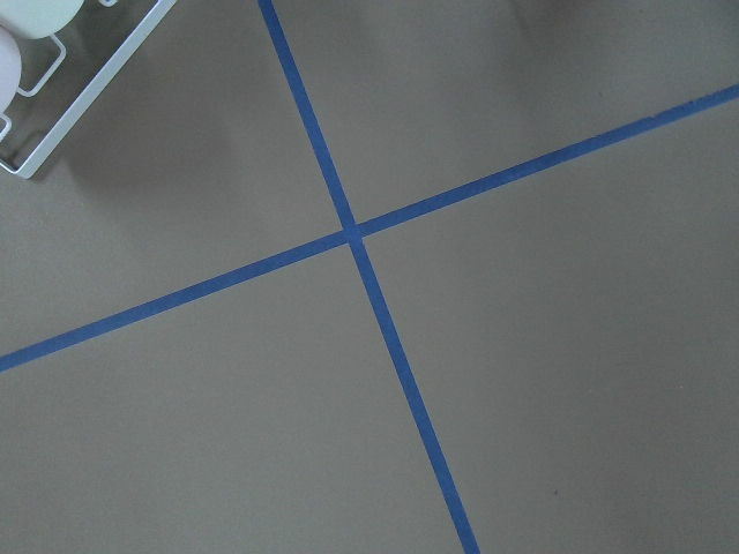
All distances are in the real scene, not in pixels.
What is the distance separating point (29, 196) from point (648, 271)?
1.462 feet

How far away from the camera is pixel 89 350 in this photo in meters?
0.377

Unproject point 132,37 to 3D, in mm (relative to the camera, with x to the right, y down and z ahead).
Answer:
(-170, -174, 384)

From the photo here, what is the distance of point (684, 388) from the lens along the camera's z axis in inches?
14.79

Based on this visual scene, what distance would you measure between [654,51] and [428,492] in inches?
14.05

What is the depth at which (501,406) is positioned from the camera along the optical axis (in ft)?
1.230

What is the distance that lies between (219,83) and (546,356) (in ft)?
1.001

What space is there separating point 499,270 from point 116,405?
0.936 ft

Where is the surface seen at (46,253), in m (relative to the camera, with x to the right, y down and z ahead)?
(-0.230, -0.019, 0.382)

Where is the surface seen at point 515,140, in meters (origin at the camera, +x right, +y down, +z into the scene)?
(0.105, -0.101, 0.388)

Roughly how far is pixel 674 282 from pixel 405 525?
0.836ft

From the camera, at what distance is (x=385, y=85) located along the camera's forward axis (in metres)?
0.390

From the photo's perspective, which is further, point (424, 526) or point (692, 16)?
point (692, 16)

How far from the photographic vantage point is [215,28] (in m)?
0.393

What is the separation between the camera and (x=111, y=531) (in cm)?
36.9

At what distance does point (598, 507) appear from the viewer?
370 mm

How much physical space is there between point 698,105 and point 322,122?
27.3 centimetres

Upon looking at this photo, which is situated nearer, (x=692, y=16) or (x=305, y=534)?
(x=305, y=534)

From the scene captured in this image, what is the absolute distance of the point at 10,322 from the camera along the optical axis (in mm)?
378

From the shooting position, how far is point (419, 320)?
37.9 centimetres
